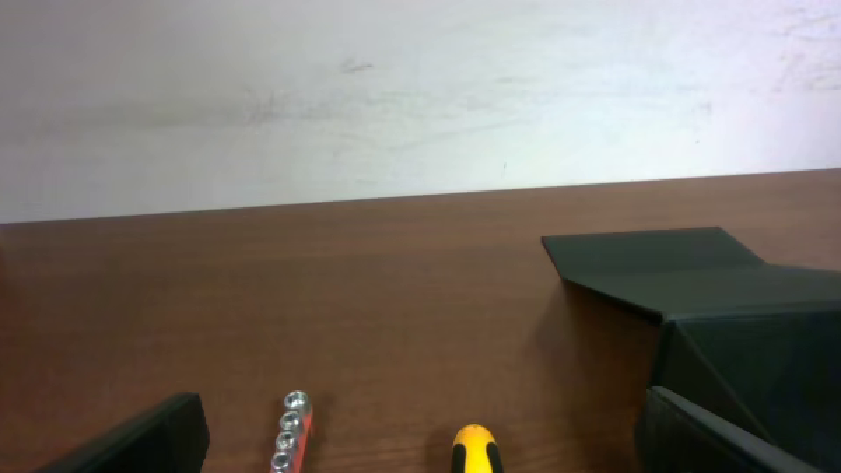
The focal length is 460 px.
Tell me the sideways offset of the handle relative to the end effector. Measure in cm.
right: 2.8 cm
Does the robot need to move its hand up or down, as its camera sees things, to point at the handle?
down
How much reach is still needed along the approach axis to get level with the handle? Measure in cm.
around 9.0 cm
